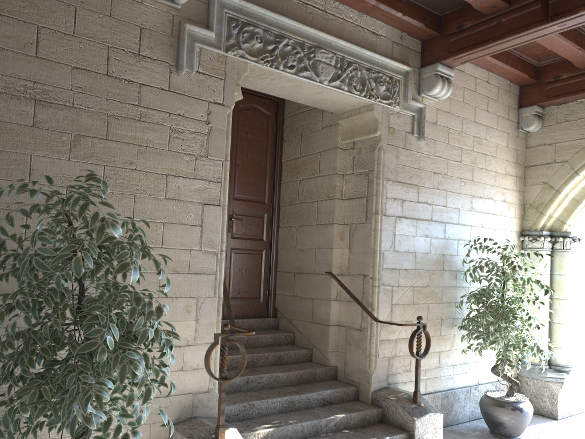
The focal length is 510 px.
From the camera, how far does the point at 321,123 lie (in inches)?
168

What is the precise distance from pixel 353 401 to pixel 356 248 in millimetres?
1156

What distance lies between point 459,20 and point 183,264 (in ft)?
9.10

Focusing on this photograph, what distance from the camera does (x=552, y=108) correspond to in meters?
4.85

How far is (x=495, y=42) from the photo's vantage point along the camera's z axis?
11.7 feet

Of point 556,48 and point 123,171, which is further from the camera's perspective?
point 556,48

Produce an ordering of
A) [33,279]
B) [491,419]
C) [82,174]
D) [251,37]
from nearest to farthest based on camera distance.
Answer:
[33,279]
[82,174]
[251,37]
[491,419]

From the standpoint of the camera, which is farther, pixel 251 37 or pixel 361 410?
pixel 361 410

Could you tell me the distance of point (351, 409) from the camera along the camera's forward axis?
3.56 m

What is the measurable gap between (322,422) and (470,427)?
168 centimetres

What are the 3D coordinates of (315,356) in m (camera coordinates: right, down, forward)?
(0.19, 0.94, 4.19)

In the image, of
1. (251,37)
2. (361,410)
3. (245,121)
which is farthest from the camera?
(245,121)

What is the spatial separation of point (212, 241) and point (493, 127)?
3.10 m

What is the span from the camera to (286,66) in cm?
328

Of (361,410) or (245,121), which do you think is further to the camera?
(245,121)

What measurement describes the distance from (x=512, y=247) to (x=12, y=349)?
3.93m

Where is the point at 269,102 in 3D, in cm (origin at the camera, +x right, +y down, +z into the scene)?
(-21, -130, 466)

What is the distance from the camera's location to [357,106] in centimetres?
386

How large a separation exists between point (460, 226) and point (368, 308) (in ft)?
4.06

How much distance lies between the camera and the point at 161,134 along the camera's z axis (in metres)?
2.79

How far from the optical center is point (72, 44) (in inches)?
99.1

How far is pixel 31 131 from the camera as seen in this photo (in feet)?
7.90

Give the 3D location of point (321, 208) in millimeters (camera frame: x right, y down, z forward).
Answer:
(240, -284, 4203)
